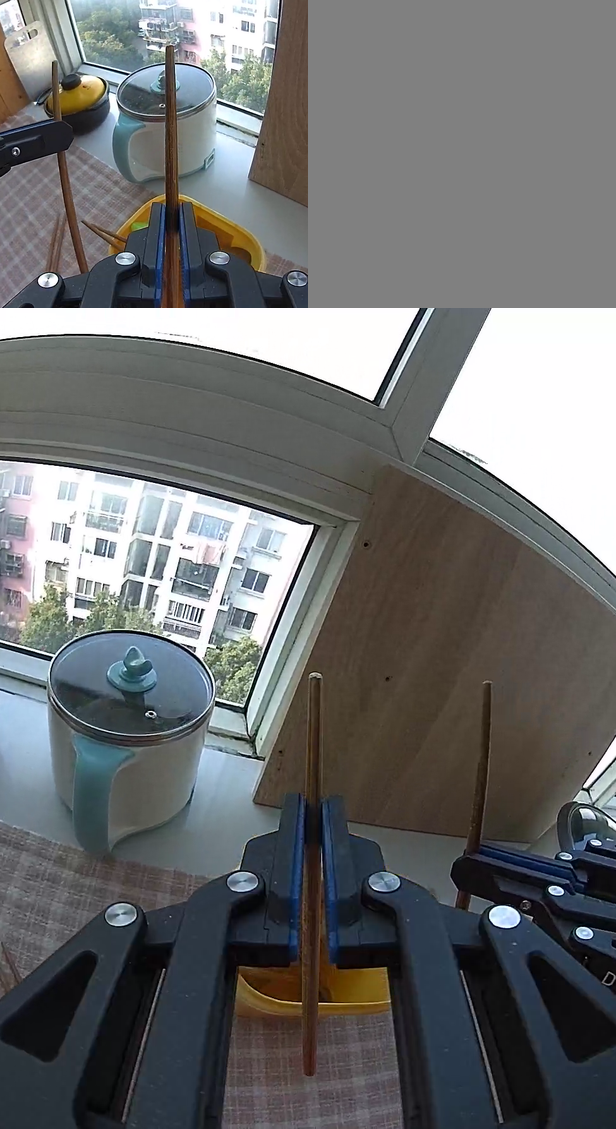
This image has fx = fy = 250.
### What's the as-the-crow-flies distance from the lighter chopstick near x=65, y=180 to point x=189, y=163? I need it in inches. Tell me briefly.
They're about 11 inches apart.

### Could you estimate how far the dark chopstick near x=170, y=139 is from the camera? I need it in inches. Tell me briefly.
About 5 inches.

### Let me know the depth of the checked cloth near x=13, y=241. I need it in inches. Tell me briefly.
It's roughly 16 inches from the lens.

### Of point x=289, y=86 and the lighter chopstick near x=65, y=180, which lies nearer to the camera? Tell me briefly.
The lighter chopstick near x=65, y=180 is the nearer one.

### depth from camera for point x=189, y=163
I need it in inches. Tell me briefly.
17 inches or so.

